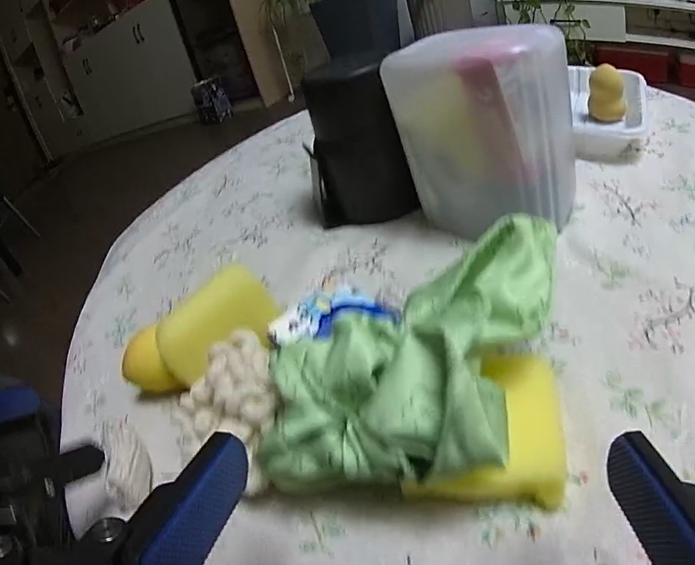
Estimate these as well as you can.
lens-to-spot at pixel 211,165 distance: 54.7 centimetres.
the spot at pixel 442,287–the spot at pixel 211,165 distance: 46.5 centimetres.
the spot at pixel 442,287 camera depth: 16.2 centimetres.
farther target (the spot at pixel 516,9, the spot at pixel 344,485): The spot at pixel 516,9.
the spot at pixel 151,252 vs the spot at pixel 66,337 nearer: The spot at pixel 151,252.
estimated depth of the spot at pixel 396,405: 12.9 centimetres.
